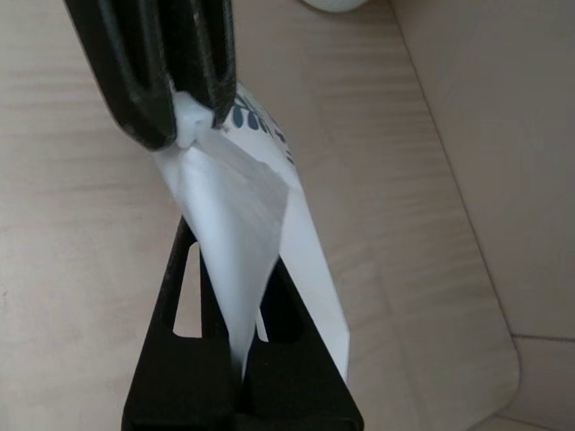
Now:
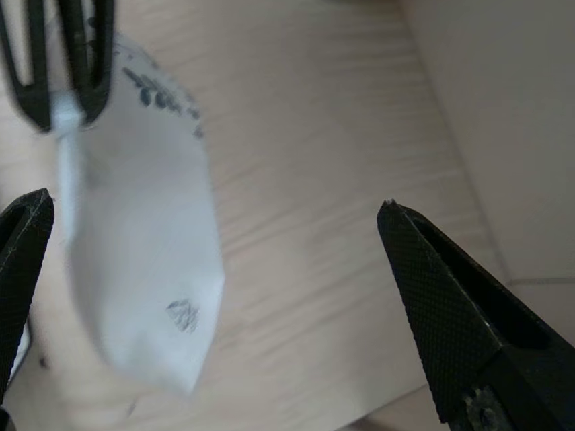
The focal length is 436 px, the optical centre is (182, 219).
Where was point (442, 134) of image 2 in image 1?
[443, 169]
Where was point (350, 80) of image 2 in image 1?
[347, 106]
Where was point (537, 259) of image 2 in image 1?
[548, 314]
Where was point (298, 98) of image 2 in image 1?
[291, 125]
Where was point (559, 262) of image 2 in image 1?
[574, 320]
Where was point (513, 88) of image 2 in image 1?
[526, 125]
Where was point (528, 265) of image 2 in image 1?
[537, 319]
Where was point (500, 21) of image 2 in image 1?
[514, 51]
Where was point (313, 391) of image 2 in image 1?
out of view
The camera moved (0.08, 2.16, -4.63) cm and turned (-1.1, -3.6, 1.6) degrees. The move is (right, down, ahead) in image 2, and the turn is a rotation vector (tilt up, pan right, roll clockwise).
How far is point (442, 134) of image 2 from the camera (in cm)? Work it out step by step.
Same point in image 1: (443, 169)
Lens distortion: small
Corrected for the turn = (443, 169) rotated by (1.1, 3.6, -1.6) degrees = (481, 150)
Disparity in x = 481 - 442 = 39 px
Pixels from centre = 481 - 182 = 299 px
Depth = (focal length * move right - pixels from centre * move ahead) / disparity = (436 * 0.08 - 299 * (-4.63)) / 39 = (34.88 - (-1384.37)) / 39 = 1419.25 / 39 = 36.4 cm
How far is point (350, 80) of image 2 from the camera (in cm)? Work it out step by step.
Same point in image 1: (347, 106)
Lens distortion: small
Corrected for the turn = (347, 106) rotated by (1.1, 3.6, -1.6) degrees = (377, 89)
Disparity in x = 377 - 350 = 27 px
Pixels from centre = 377 - 182 = 195 px
Depth = (focal length * move right - pixels from centre * move ahead) / disparity = (436 * 0.08 - 195 * (-4.63)) / 27 = (34.88 - (-902.85)) / 27 = 937.73 / 27 = 34.7 cm
